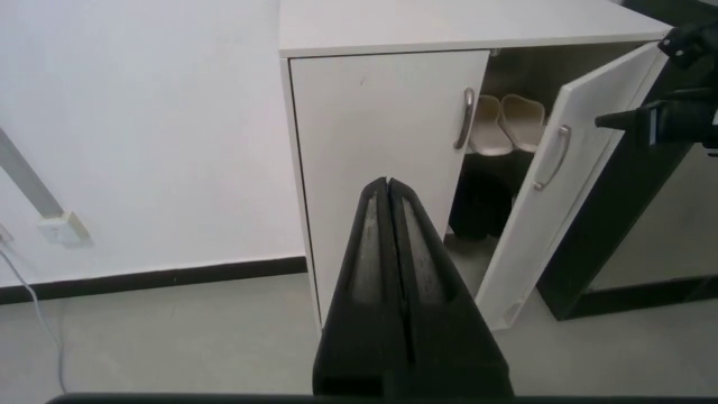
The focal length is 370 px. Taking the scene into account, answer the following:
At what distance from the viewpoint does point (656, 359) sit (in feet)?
3.118

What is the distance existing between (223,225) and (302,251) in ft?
0.755

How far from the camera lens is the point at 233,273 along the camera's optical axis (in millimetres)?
1040

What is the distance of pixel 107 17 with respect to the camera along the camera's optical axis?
595 mm

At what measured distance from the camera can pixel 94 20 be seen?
0.595 meters

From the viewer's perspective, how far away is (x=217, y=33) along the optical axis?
635 millimetres

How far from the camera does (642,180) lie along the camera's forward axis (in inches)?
27.41

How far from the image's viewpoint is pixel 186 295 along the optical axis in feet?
3.353

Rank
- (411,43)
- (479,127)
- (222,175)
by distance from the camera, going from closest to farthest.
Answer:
1. (411,43)
2. (479,127)
3. (222,175)

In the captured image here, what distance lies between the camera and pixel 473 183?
33.42 inches

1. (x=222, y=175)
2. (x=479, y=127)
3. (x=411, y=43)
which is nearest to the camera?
(x=411, y=43)

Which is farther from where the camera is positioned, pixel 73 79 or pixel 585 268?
pixel 585 268

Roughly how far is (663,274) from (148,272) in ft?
4.421

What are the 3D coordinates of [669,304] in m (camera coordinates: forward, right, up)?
(1.047, 0.894, -0.284)

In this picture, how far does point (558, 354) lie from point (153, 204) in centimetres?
107.5

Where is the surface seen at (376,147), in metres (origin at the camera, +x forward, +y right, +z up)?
(0.495, 0.024, 0.079)

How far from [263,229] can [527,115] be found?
669 millimetres

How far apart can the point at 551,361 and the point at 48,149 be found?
124.3cm

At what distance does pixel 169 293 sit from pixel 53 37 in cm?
67.4

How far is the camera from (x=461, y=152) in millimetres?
531

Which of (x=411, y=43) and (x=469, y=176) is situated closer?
(x=411, y=43)

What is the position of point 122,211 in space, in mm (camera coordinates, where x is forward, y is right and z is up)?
(854, -551, -12)
